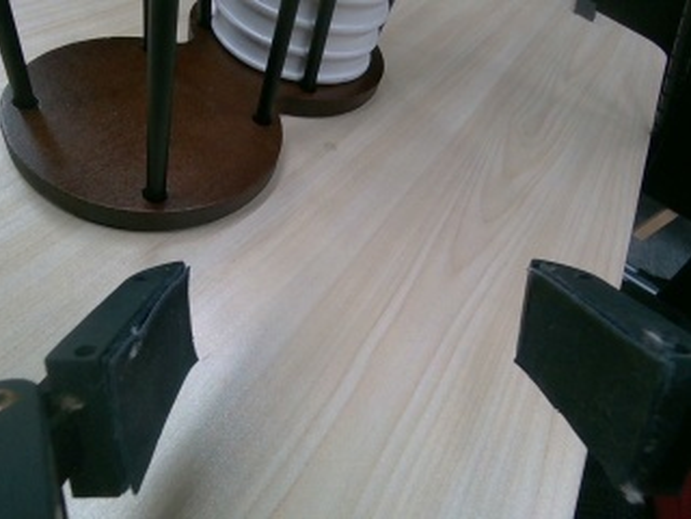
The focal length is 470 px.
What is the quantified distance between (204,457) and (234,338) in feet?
0.125

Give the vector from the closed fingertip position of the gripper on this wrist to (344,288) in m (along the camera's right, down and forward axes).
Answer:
(-0.002, 0.004, 0.066)

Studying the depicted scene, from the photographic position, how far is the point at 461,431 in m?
0.162

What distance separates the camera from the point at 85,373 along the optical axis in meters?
0.060

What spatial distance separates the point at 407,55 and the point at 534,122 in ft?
0.300

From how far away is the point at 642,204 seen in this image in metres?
1.519

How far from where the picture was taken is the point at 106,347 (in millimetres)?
63

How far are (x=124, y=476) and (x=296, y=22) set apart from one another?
19.4cm

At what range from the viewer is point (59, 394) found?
0.200ft

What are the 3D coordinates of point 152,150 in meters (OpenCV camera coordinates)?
(-0.060, -0.034, 0.141)

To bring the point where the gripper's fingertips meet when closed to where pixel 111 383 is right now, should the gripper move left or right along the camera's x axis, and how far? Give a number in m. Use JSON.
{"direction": "left", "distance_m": 0.033}

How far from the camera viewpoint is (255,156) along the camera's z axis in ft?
0.623

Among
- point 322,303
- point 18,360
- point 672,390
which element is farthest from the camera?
point 322,303

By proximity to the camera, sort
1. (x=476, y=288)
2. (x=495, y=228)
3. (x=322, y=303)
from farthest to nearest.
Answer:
(x=495, y=228) → (x=476, y=288) → (x=322, y=303)

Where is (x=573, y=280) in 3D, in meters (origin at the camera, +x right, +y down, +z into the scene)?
(0.042, 0.004, 0.090)

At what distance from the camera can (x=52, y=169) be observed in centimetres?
15.4

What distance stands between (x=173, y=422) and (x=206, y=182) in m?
0.086

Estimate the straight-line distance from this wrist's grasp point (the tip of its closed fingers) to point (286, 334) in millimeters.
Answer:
55

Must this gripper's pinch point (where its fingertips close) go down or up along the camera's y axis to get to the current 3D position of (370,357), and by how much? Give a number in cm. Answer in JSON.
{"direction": "down", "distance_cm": 2.7}

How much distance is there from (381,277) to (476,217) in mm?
69

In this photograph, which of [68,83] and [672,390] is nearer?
[672,390]

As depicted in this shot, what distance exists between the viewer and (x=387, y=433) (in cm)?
15.3

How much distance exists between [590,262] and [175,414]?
205mm

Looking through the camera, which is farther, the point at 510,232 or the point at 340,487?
the point at 510,232

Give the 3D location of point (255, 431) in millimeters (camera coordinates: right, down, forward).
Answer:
(-27, 52, 139)

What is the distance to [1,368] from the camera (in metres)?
0.125

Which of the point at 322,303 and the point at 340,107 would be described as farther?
the point at 340,107
